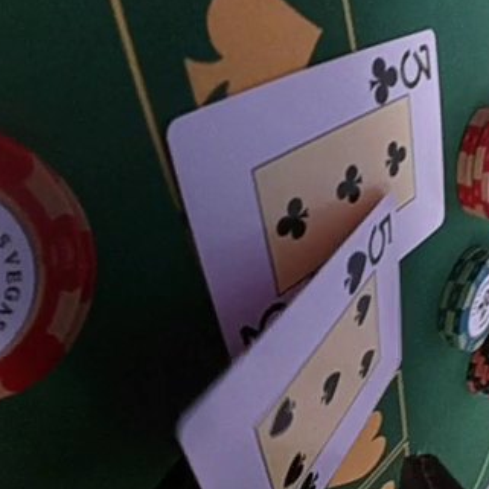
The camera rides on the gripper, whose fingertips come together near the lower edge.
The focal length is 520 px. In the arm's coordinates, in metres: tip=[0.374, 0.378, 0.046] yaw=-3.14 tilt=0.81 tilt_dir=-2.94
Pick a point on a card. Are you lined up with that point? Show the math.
Card: at (287, 163)
Spot straight below the gripper: (291, 472)
Error right in the picture ≈ 0.021 m
Error up in the picture ≈ 0.057 m
Picture right, in the arm's axes = (cos(yaw), sin(yaw)) = (cos(-3.14), sin(-3.14)) = (-1.000, -0.002)
Picture up, in the arm's axes = (-sin(yaw), cos(yaw)) = (0.002, -1.000)
Move = error right · picture right + error up · picture up = 0.021 · (-1.000, -0.002) + 0.057 · (0.002, -1.000) = (-0.021, -0.057) m
New position = tip + move = (0.374, 0.378) + (-0.021, -0.057) = (0.353, 0.321) m
Length of the move = √((-0.021)² + (-0.057)²) = 0.061 m
Lined up (within 0.02 m)? 0.061 ≥ 0.02, so no
